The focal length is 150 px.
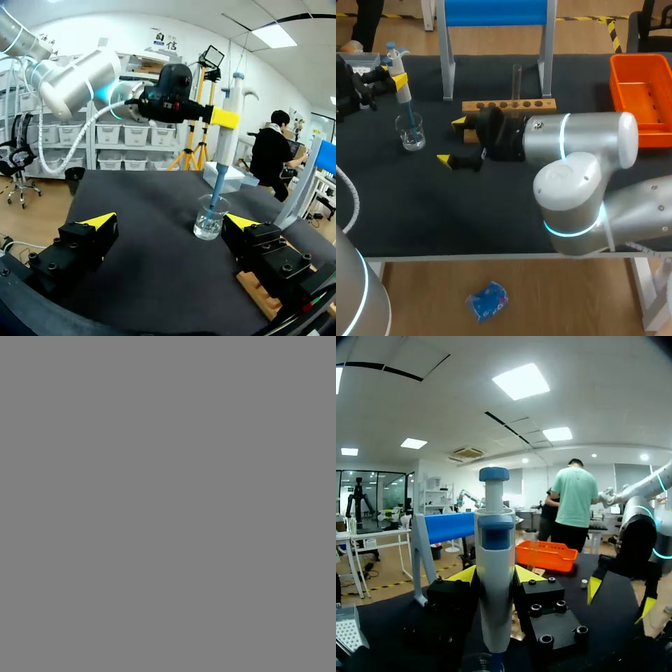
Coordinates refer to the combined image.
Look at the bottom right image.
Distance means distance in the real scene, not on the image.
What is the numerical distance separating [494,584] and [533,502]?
5767 millimetres

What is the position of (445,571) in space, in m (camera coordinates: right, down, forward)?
(-0.916, 1.043, 2.024)

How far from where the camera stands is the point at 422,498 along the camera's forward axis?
4.26 metres

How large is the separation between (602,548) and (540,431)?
314.7 cm

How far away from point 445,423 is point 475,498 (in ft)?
5.63

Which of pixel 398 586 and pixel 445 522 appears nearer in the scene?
pixel 445 522

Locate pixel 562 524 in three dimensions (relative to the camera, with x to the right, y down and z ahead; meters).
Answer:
(0.624, 0.211, 1.470)

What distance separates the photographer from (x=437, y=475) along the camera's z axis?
15.766ft

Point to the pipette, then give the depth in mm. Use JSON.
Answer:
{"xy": [495, 566], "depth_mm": 87}

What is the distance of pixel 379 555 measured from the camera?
1911 mm

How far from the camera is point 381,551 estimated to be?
2.33 metres

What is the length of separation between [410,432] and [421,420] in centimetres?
63.1

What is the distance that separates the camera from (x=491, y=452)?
14.380 feet

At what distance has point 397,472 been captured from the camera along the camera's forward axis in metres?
4.61

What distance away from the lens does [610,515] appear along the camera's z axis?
3759 mm

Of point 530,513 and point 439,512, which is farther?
point 530,513

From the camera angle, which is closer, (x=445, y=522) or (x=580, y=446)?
(x=445, y=522)

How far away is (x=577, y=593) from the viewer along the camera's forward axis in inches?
15.29
